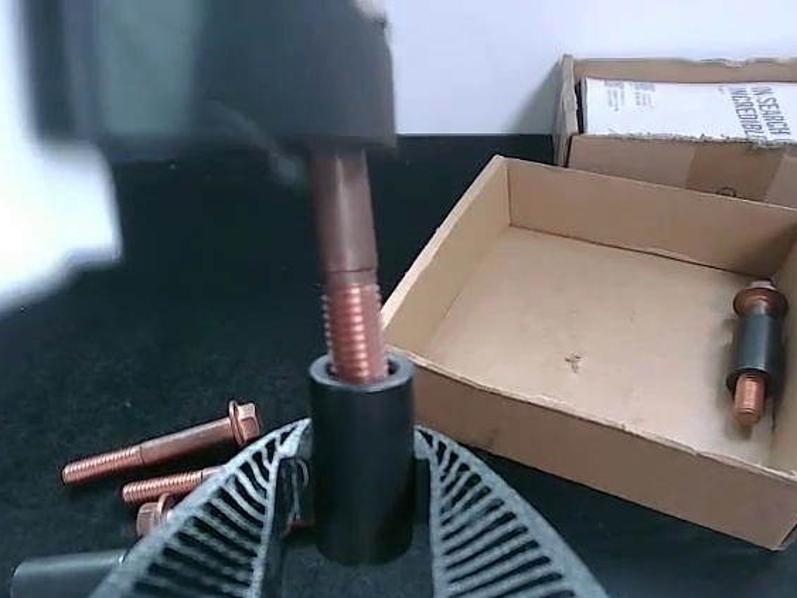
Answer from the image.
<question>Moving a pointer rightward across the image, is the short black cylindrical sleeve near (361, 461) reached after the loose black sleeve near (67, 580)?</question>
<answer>yes</answer>
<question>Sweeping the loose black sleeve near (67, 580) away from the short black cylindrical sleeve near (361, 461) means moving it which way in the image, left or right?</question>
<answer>left</answer>
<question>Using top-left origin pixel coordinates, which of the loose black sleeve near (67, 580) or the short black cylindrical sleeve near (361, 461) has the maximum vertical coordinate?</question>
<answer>the loose black sleeve</answer>
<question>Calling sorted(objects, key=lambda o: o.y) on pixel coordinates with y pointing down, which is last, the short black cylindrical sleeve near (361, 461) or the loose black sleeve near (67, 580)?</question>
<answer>the loose black sleeve</answer>
